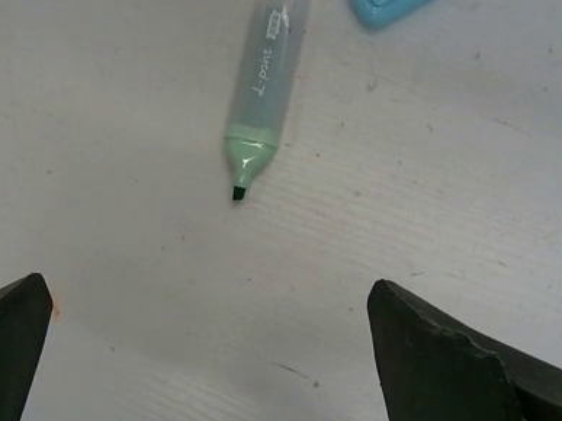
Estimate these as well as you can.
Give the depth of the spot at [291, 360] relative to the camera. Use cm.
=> 24.3 centimetres
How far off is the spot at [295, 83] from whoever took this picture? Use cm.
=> 25.8 centimetres
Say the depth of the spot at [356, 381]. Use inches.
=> 9.5 inches
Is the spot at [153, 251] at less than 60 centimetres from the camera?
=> Yes
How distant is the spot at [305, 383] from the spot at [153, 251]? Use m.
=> 0.088 metres
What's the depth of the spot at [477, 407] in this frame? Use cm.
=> 8.8 centimetres
